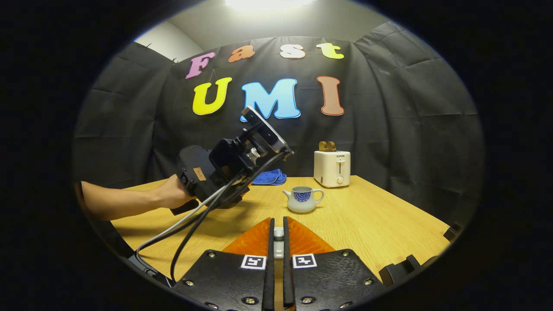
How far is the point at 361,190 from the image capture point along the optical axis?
466mm

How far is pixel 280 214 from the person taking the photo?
344 millimetres

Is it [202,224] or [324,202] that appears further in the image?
[324,202]

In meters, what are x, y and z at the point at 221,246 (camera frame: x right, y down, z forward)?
(-0.104, 0.186, 0.192)

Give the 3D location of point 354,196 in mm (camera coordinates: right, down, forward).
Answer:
(276, 153, 423)

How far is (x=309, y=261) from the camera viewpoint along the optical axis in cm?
5.9

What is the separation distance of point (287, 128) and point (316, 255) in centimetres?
73.7

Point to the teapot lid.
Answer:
(279, 235)

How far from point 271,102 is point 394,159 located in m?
0.793

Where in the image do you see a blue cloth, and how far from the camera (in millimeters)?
(268, 177), 666 millimeters

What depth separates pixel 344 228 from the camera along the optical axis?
24.0cm

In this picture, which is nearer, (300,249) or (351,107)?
(300,249)

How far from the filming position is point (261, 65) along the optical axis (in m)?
0.730

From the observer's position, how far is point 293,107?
0.737 m

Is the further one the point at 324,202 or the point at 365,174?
the point at 365,174

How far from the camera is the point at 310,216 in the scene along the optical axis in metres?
0.321

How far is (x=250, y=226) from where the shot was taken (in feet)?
0.917

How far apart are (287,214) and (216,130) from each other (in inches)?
27.35

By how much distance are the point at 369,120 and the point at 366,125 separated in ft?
0.144
